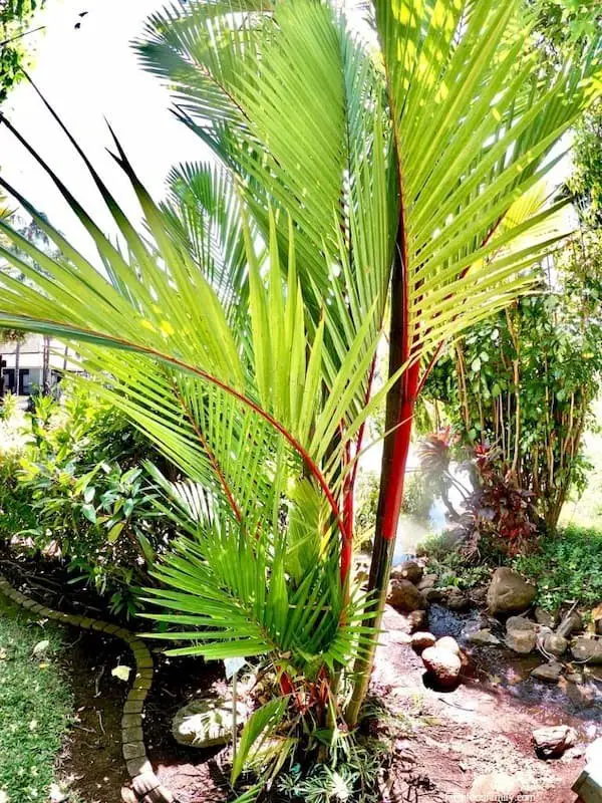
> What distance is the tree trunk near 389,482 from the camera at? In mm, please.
3366 millimetres.
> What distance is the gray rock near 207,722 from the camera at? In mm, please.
4220 millimetres.
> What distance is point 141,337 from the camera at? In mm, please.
2426 millimetres.
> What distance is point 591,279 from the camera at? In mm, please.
5802 millimetres.
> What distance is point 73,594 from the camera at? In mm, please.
5684 millimetres.
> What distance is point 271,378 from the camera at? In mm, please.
2624 millimetres.
